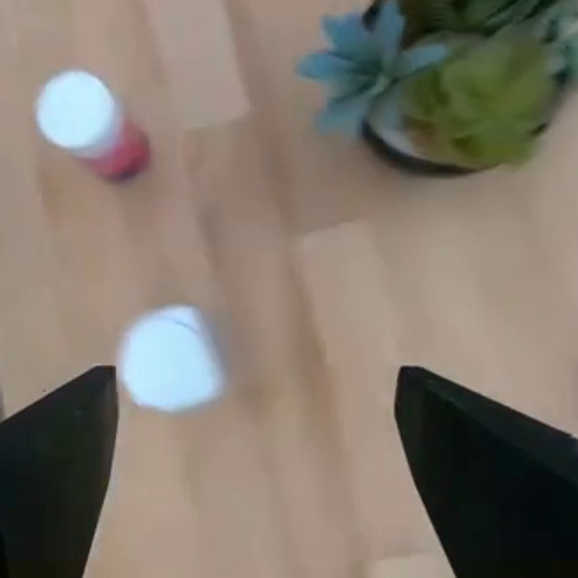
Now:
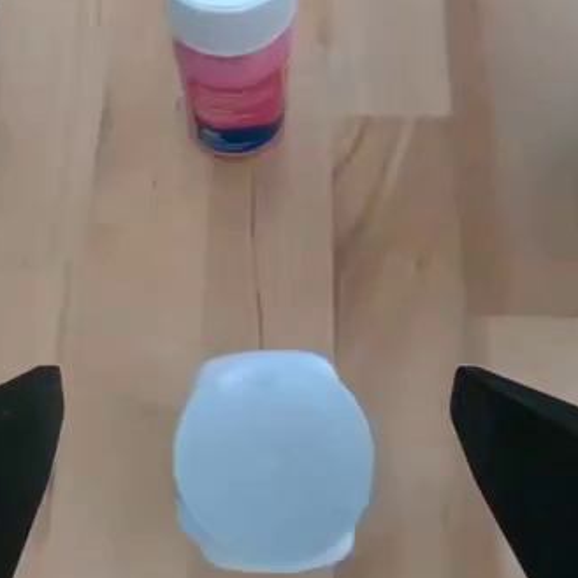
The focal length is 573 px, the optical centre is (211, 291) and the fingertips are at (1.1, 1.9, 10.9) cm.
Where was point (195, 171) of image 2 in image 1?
[106, 199]
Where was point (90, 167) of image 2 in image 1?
[44, 219]
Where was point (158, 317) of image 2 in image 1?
[113, 293]
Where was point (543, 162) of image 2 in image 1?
[311, 128]
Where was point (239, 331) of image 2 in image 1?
[159, 285]
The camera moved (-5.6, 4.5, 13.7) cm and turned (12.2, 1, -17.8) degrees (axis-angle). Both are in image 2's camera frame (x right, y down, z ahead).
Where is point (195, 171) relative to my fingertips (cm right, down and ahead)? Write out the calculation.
Match in image 1: (106, 199)
Lens distortion: small
With the camera's turn undone = (106, 199) rotated by (-12.2, -1, 17.8) degrees = (112, 291)
Disparity in y = 291 - 171 = 120 px
Pixels from centre = 291 - 291 = 0 px
Depth = (focal length × move down - pixels from centre × move ahead) / disparity = (573 × 4.5 - 0 × 13.7) / 120 = (2578.5 - 0) / 120 = 2578.5 / 120 = 21.5 cm
Right of the camera = (x - centre x) × depth / focal length = (195 - 211) × 21.5 / 573 = -0.6 cm
Down from the camera = (y - centre y) × depth / focal length = (171 - 291) × 21.5 / 573 = -4.5 cm
Offset = (right, down, depth) - fingertips = (-0.6, -4.5, 21.5) - (1.1, 1.9, 10.9) = (-1.7, -6.4, 10.6) cm
Between the fingers? no
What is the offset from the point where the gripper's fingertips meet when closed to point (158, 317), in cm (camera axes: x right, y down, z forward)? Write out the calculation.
Match in image 1: (113, 293)
Lens distortion: small
With the camera's turn undone = (113, 293) rotated by (-12.2, -1, 17.8) degrees = (86, 382)
Disparity in x = 86 - 158 = -72 px
Pixels from centre = 86 - 211 = -125 px
Depth = (focal length × move right - pixels from centre × move ahead) / disparity = (573 × (-5.6) - (-125) × 13.7) / (-72) = (-3208.8 - (-1712.5)) / (-72) = -1496.3 / (-72) = 20.8 cm
Right of the camera = (x - centre x) × depth / focal length = (158 - 211) × 20.8 / 573 = -1.9 cm
Down from the camera = (y - centre y) × depth / focal length = (317 - 291) × 20.8 / 573 = 0.9 cm
Offset = (right, down, depth) - fingertips = (-1.9, 0.9, 20.8) - (1.1, 1.9, 10.9) = (-3.0, -1.0, 9.9) cm
Between the fingers? no
